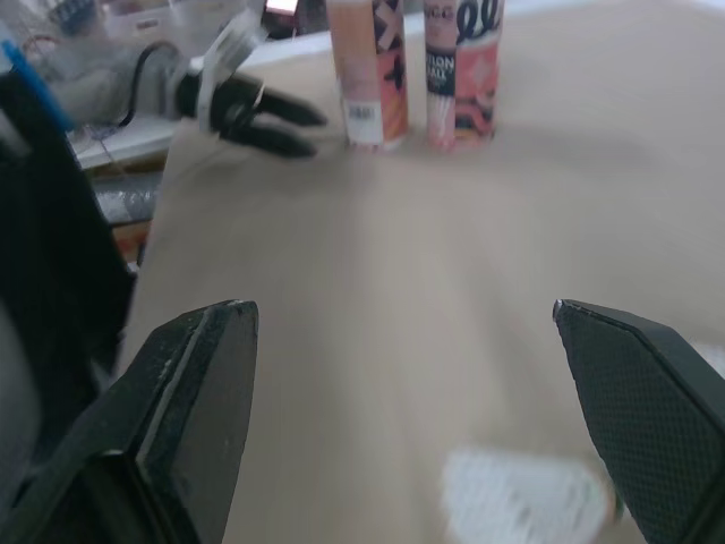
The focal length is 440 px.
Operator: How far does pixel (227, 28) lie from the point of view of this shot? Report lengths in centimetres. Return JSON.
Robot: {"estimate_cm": 39.7}
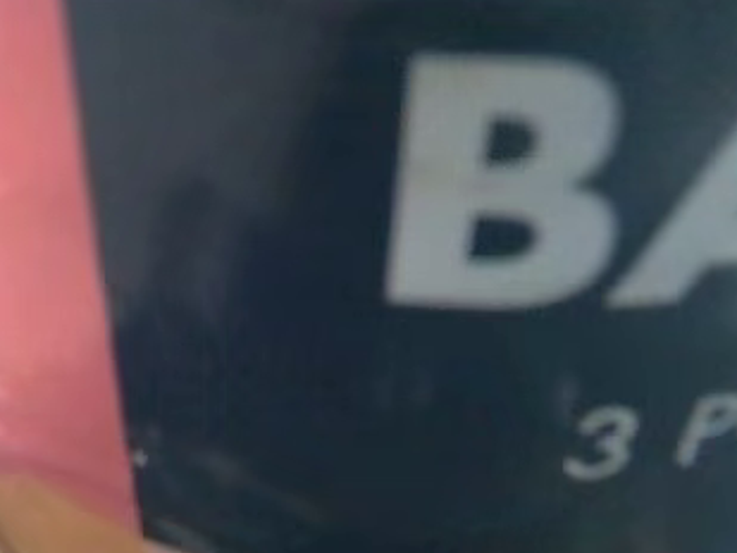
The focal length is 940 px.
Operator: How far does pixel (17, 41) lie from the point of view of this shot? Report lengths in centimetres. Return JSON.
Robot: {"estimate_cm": 4.1}
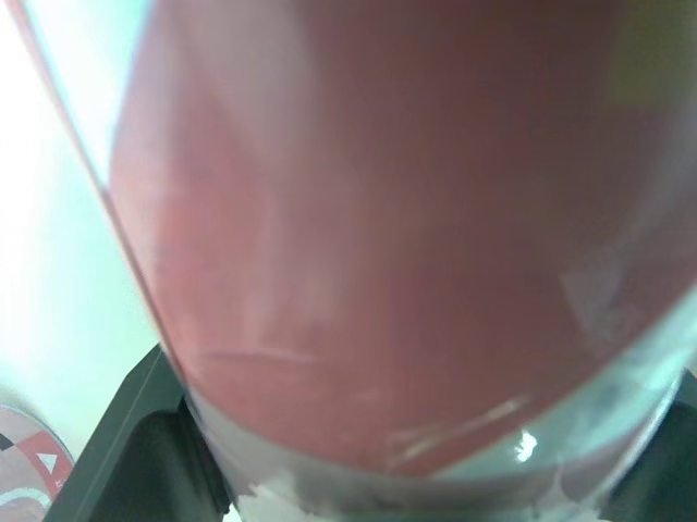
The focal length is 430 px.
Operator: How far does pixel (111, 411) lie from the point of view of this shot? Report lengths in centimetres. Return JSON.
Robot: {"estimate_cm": 6.4}
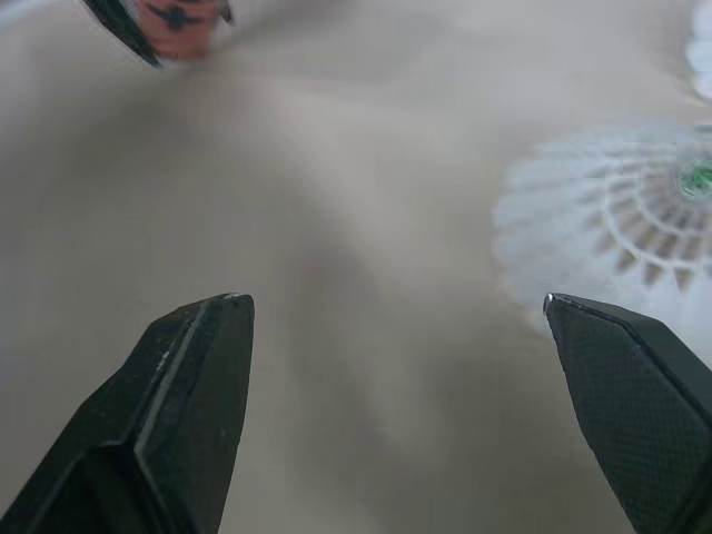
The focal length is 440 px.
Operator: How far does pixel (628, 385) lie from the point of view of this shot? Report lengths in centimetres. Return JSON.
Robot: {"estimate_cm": 7.1}
